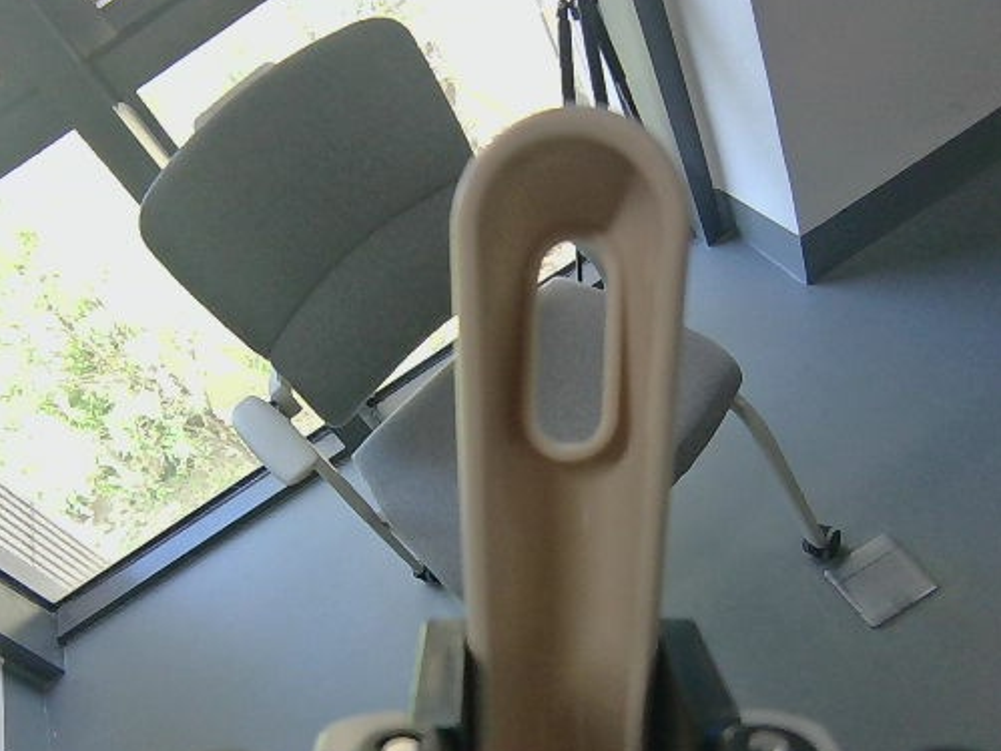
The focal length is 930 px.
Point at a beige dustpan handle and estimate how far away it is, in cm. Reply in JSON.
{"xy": [562, 517], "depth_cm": 13.8}
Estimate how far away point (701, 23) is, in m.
1.579
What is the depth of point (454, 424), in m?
1.326
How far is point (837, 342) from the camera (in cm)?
173.2
